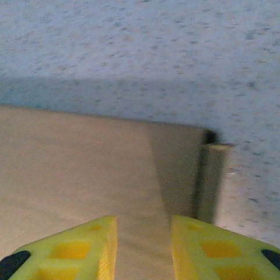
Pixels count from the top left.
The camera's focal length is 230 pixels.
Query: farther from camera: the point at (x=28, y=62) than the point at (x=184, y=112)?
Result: yes
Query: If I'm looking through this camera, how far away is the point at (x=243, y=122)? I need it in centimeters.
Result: 13.8
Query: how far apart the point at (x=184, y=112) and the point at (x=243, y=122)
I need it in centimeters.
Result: 3.7
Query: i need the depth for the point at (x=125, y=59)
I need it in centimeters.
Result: 17.4
